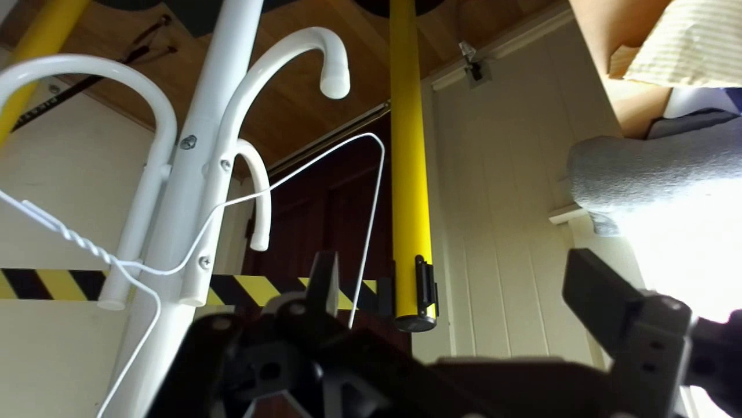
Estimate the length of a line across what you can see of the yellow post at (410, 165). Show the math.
True size ≈ 6.3 cm
Edge pixels: (392, 166), (425, 165)
Apparent size = √((425 − 392)² + (166 − 165)²) = 33 px
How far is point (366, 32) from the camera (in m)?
1.463
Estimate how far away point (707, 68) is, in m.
0.519
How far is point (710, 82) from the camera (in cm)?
52.4
